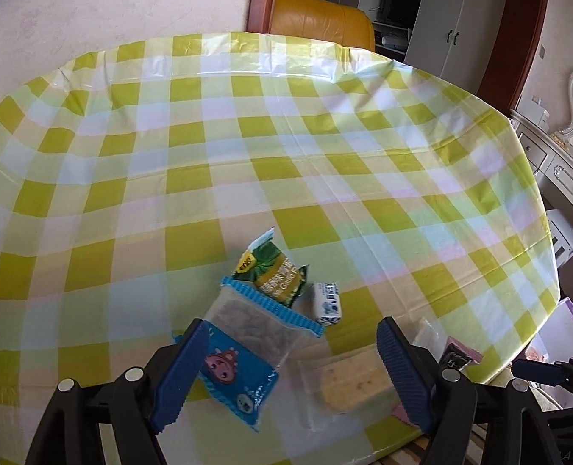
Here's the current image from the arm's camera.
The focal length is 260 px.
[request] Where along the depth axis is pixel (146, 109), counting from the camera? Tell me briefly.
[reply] The camera is 361 millimetres from pixel (146, 109).
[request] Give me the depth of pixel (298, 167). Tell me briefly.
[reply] 346 millimetres, roughly.
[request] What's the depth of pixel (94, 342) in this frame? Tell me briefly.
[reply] 154 millimetres.
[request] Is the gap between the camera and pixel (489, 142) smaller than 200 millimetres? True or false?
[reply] False
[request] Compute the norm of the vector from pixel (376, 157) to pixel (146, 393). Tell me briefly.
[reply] I'd say 420 millimetres.
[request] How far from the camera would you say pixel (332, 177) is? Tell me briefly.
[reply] Maybe 341 millimetres.
